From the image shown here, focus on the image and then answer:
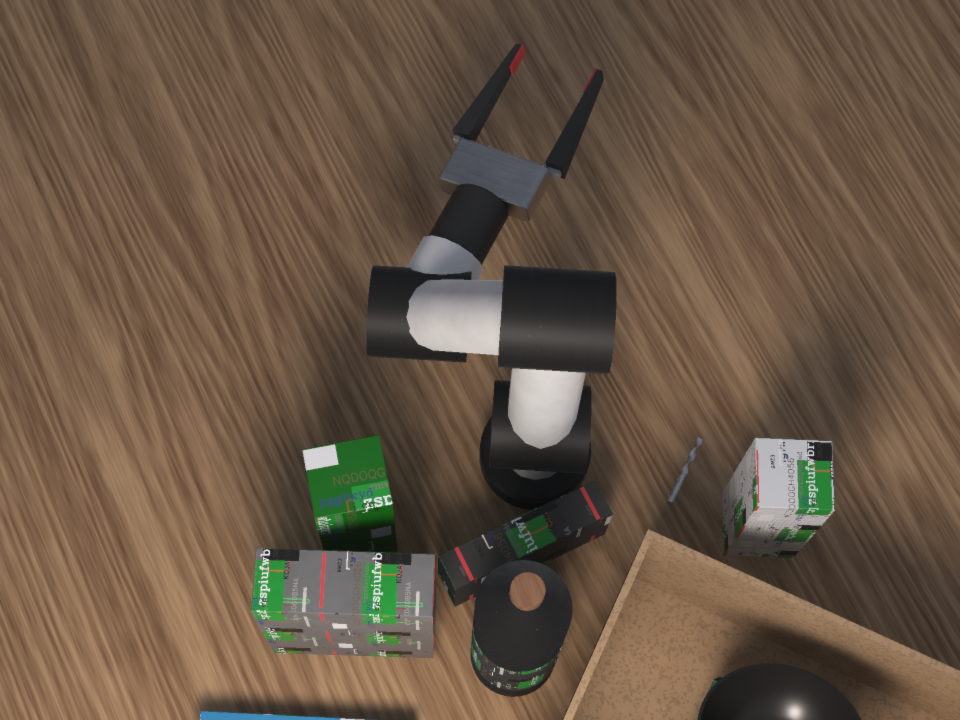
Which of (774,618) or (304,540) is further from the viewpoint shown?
(304,540)

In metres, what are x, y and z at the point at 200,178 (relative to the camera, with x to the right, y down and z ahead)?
(-0.317, -0.206, 1.885)

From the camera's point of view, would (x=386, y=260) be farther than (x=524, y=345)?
Yes

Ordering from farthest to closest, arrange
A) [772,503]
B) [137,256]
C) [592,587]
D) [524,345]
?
[137,256], [592,587], [772,503], [524,345]

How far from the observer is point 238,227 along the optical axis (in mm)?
1865

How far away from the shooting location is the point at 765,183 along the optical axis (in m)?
1.898

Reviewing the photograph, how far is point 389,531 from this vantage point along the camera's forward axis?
162.3 cm

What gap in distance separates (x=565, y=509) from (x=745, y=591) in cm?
19.8

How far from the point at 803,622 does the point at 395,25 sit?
33.25 inches

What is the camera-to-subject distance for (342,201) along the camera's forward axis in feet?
6.164

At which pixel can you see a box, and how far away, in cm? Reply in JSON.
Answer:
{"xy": [351, 496], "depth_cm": 153.2}

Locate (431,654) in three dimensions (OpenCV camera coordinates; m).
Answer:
(-0.049, 0.298, 1.684)

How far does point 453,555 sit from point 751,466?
0.306 m

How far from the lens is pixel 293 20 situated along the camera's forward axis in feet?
6.422

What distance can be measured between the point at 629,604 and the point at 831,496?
0.268 metres

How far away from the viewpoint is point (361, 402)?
179.8cm

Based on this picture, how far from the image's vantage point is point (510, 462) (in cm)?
165.4

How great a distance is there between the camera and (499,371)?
71.40 inches
